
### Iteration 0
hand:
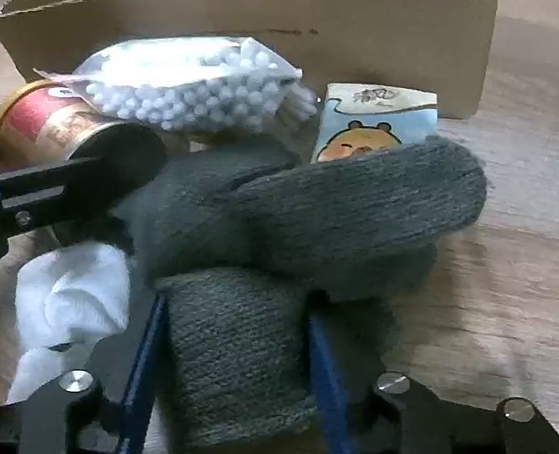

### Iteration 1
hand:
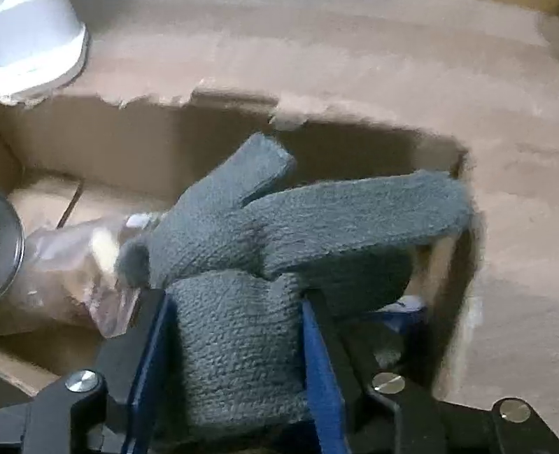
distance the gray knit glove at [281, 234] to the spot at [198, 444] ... 0.060 m.
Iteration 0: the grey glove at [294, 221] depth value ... 0.104 m.
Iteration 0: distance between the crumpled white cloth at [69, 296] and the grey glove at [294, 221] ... 0.067 m.
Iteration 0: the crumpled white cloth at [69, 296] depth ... 0.111 m.
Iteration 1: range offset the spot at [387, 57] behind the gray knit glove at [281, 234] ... 0.177 m.
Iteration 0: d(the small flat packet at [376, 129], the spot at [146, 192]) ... 0.082 m.
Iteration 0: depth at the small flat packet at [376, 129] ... 0.148 m.
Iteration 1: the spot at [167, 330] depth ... 0.103 m.
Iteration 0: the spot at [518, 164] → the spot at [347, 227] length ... 0.101 m.
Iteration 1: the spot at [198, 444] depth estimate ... 0.101 m.
